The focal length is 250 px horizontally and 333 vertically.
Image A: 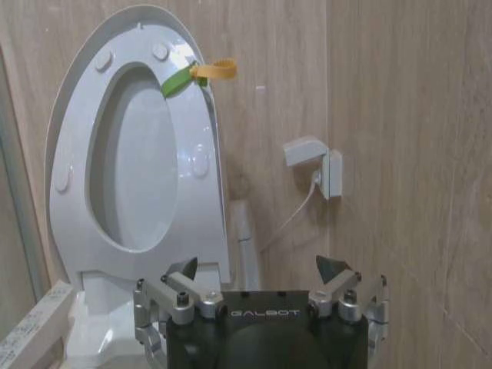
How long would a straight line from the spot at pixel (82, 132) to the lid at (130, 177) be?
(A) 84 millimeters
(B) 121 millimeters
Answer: B
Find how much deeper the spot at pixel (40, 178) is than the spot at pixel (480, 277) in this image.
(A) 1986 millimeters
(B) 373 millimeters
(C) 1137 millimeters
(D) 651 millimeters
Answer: D
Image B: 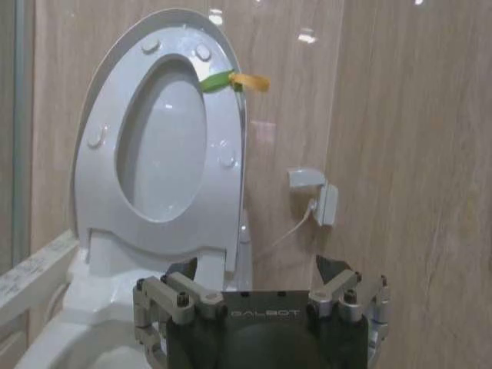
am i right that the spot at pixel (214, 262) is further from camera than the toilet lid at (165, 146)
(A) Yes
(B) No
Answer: B
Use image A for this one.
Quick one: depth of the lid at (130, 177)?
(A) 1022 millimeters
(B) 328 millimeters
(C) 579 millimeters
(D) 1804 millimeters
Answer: C
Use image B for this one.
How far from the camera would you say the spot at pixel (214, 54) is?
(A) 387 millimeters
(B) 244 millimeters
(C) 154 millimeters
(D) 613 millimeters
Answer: D
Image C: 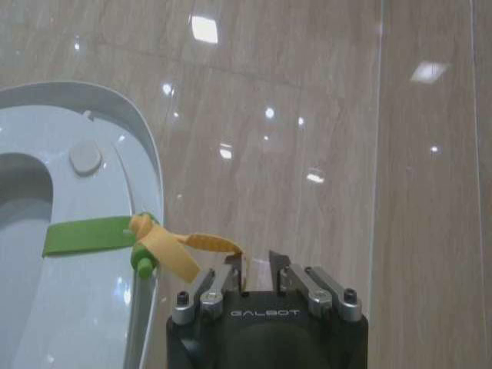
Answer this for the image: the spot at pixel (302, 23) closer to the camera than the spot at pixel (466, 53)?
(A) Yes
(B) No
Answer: B
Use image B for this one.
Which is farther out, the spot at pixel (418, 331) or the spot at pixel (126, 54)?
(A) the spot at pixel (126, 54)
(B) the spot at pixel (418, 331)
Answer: A
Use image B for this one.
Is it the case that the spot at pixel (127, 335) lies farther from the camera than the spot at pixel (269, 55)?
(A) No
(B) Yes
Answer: A
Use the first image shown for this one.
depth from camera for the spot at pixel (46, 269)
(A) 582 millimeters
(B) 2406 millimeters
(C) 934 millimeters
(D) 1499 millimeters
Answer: C
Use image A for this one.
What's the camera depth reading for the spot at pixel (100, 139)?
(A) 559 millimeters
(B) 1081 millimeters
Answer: A
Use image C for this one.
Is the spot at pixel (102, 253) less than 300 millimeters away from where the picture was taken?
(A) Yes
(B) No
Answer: A
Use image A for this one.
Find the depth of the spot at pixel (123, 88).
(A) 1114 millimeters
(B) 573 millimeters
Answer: B
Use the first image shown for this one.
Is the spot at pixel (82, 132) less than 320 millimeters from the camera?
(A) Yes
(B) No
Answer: B
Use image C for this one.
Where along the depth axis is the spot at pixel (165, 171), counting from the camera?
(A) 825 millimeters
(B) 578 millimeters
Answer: B
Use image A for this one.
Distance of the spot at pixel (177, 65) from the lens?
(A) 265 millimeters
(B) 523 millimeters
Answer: B
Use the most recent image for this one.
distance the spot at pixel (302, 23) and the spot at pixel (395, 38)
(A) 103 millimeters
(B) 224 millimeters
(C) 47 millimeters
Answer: B
